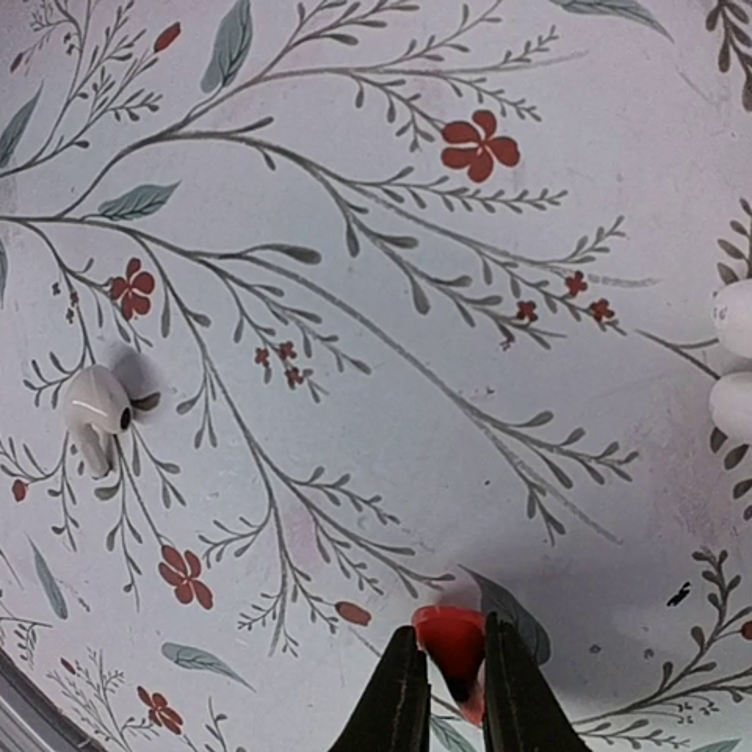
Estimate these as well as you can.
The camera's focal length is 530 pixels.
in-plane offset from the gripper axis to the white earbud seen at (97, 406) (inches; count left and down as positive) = (3.2, -1.4)
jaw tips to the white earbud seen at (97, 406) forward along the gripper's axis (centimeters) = 3.1
